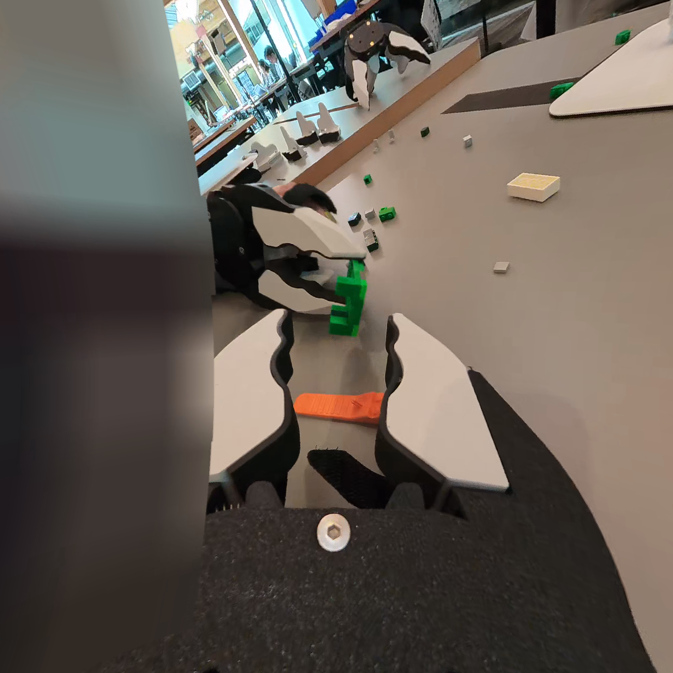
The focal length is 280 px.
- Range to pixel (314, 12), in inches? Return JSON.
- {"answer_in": 104.2}
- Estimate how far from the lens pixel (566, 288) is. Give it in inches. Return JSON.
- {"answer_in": 6.5}
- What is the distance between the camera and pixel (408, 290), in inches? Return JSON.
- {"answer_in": 9.0}
